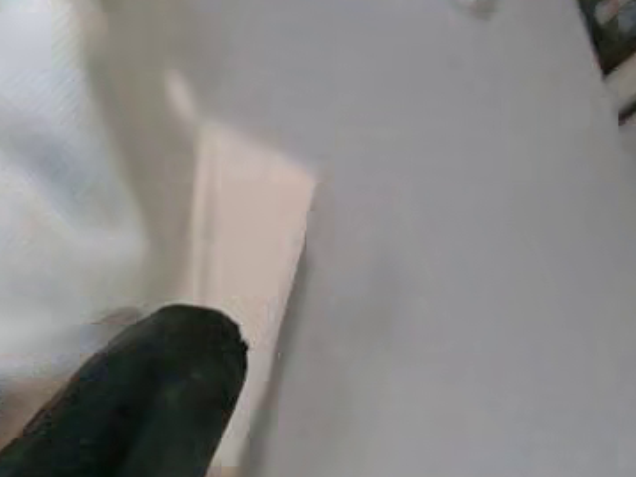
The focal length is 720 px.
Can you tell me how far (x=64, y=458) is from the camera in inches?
2.65

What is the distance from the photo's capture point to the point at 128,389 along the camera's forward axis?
7.8 cm

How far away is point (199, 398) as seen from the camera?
90mm

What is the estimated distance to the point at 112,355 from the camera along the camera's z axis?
8.7 centimetres

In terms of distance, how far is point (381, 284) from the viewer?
15.00 inches

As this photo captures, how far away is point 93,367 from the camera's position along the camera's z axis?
0.085 meters
